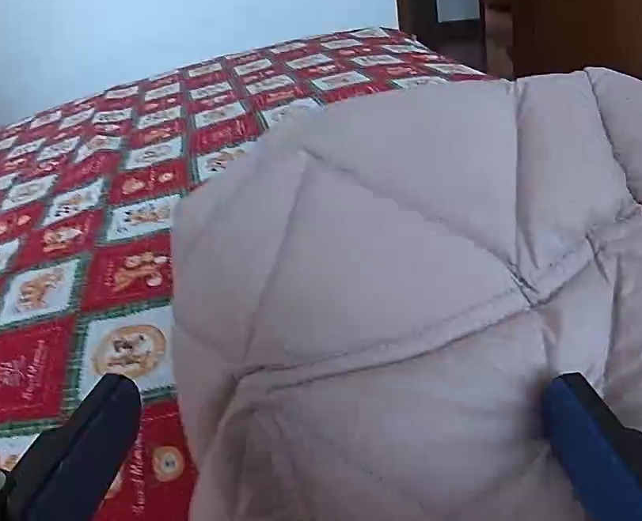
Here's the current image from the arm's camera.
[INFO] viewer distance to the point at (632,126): 12.3 cm
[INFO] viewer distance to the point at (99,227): 45.6 cm
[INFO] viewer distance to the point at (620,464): 6.8 cm
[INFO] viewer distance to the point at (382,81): 67.8 cm
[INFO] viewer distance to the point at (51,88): 174.7 cm
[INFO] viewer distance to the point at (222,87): 86.7 cm
